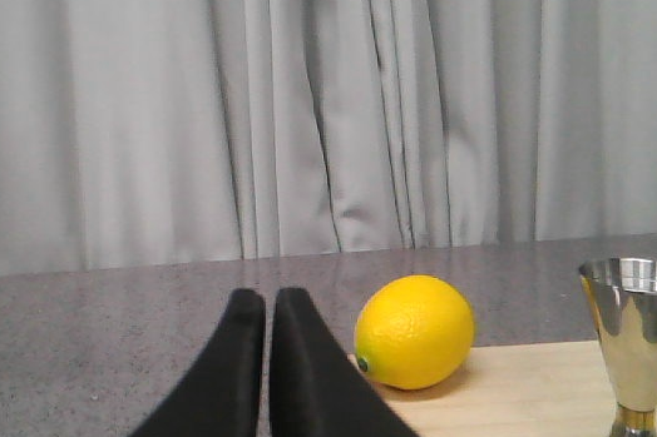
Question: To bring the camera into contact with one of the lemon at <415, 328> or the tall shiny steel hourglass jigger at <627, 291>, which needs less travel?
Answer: The tall shiny steel hourglass jigger

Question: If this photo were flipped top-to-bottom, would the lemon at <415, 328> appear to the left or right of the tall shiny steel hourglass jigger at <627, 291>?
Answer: Left

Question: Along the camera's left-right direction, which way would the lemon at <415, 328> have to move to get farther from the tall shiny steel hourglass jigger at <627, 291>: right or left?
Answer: Left

